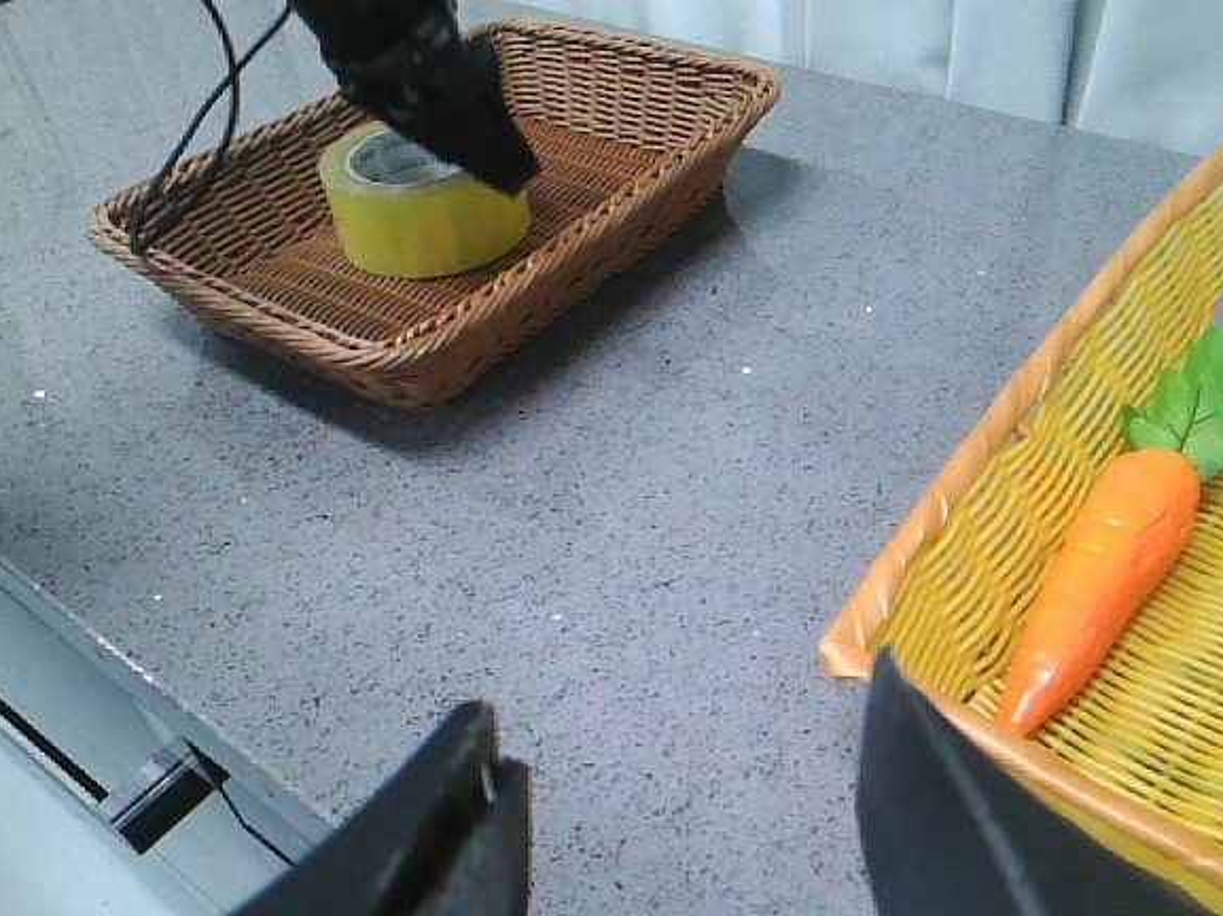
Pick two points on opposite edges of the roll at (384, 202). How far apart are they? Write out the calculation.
Real size ≈ 10.6 cm
Edges: (319, 171), (497, 256)
Size in the image = √((497 − 319)² + (256 − 171)²) = 197 px
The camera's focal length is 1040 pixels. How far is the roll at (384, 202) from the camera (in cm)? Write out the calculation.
Depth = focal length × real size / size in the image = 1040 × 10.6 / 197 = 56.0 cm
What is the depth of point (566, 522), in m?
0.459
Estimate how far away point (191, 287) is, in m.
0.495
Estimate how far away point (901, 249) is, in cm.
60.7
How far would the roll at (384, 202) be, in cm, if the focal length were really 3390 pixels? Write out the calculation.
Depth = focal length × real size / size in the image = 3390 × 10.6 / 197 = 182.4 cm
